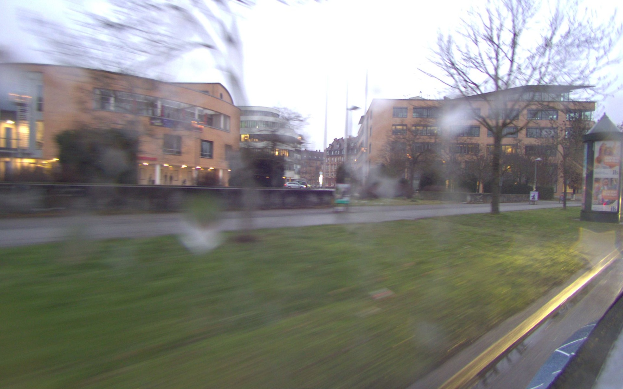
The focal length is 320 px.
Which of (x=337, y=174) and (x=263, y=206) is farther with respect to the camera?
(x=337, y=174)

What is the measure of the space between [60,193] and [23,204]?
87cm

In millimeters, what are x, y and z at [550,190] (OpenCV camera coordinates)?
(34773, -4, 46047)

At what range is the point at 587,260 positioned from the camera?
6549mm

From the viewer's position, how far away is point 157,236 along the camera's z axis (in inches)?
243

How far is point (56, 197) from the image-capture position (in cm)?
945

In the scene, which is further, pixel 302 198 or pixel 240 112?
pixel 302 198

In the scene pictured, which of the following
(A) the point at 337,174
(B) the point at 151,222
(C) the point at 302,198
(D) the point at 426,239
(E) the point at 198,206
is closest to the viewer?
(D) the point at 426,239

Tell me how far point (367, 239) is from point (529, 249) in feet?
11.8

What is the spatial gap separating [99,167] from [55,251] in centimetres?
1253

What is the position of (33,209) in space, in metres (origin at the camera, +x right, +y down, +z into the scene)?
(-7.76, 0.52, 9.13)

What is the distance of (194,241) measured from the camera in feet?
19.9

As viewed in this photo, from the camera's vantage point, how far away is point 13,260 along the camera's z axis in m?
4.44

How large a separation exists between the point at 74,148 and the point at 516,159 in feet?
161

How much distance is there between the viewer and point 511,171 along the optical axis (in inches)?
1733

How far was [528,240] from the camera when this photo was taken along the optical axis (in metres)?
8.59

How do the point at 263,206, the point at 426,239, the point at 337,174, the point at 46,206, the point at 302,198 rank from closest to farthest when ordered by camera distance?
the point at 426,239, the point at 46,206, the point at 263,206, the point at 302,198, the point at 337,174

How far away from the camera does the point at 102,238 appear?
19.0 feet

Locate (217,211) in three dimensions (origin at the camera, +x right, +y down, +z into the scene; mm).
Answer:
(-3293, 740, 11759)

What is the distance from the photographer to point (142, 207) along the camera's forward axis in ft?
35.9

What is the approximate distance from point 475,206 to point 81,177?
23.3 m

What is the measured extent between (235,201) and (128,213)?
3.96 meters

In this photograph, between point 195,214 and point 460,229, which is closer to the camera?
point 460,229
